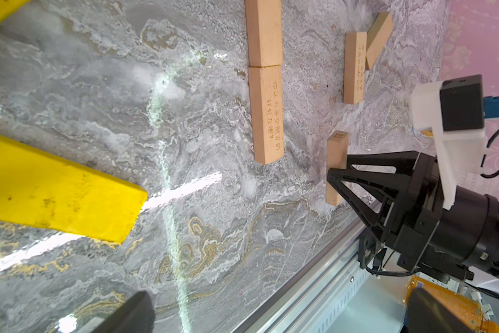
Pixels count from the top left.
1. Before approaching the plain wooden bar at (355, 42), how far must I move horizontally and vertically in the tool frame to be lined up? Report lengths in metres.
right 0.083 metres, up 0.057 metres
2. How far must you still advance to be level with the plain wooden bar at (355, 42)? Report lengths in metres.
approx. 0.249 metres
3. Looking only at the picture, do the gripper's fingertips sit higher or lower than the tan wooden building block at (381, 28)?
lower
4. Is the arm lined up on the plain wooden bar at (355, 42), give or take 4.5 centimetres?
no
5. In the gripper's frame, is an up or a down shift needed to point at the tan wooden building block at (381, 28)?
up
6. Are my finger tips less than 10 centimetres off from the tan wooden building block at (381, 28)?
no
